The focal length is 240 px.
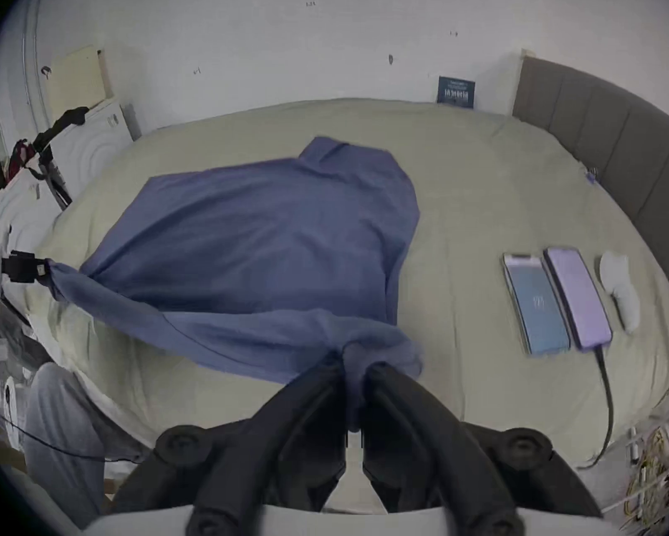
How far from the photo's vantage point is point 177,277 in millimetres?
296

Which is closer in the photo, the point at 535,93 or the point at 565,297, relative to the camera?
the point at 565,297

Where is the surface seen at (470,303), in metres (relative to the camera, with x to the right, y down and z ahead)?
(0.155, 0.043, 0.241)

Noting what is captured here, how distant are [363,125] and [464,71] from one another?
2.234 ft

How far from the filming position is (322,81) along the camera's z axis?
847 mm

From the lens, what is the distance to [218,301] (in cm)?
26.9

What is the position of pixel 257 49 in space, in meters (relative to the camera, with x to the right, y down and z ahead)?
(-0.388, -0.975, 0.739)

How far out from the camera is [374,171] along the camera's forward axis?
380 mm

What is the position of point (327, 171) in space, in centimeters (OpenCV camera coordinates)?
(-1.5, -16.8, 39.0)

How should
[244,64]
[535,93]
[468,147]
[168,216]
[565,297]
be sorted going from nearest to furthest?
[565,297] → [168,216] → [468,147] → [535,93] → [244,64]

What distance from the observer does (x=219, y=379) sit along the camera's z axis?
8.54 inches

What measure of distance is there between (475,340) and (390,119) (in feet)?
2.160

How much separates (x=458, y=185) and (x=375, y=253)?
9.08 inches

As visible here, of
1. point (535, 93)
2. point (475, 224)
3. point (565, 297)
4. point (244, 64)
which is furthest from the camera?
point (244, 64)

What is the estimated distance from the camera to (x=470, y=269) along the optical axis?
10.53 inches

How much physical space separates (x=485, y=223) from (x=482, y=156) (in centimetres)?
23.4

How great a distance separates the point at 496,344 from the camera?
8.16 inches

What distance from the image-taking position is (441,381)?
19.7 cm

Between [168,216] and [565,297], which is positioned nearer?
[565,297]

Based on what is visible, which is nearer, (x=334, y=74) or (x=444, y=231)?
(x=444, y=231)

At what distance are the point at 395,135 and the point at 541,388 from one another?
58.5 centimetres

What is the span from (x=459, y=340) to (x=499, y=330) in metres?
0.052

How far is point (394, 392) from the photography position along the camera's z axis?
0.242ft
